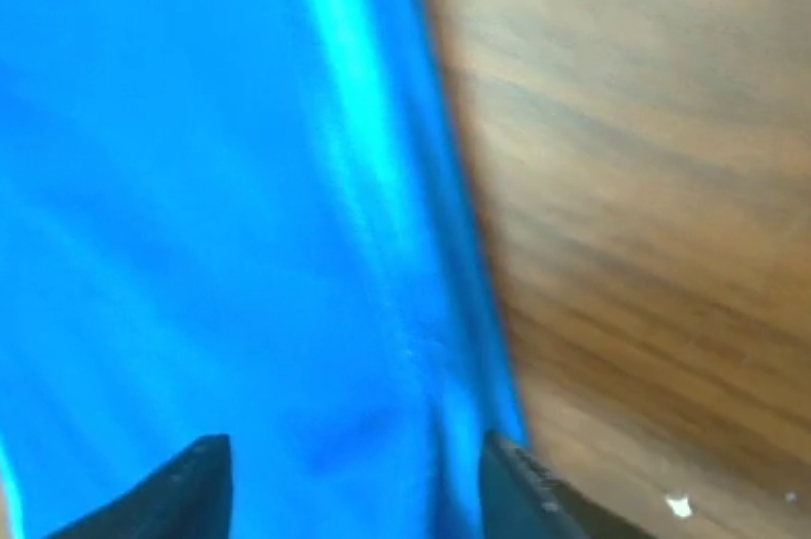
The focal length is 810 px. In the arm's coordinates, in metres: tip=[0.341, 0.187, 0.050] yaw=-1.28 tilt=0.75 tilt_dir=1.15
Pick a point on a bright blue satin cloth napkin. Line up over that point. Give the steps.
Bright blue satin cloth napkin: pixel (134, 79)
Going straight down, the gripper lands at: (450, 382)
Error right in the image ≈ -0.096 m
Error up in the image ≈ 0.058 m
Image right, in the arm's axes = (cos(yaw), sin(yaw)) = (cos(-1.28), sin(-1.28)) = (0.287, -0.958)
Image up, in the arm's axes = (-sin(yaw), cos(yaw)) = (0.958, 0.287)
Move = error right × image right + error up × image up = -0.096 × (0.287, -0.958) + 0.058 × (0.958, 0.287) = (0.028, 0.109) m
Goal = tip + move = (0.341, 0.187) + (0.028, 0.109) = (0.369, 0.296) m
Length of the move = √(0.028² + 0.109²) = 0.113 m
Already lined up (within 0.02 m)? 0.113 ≥ 0.02, so no
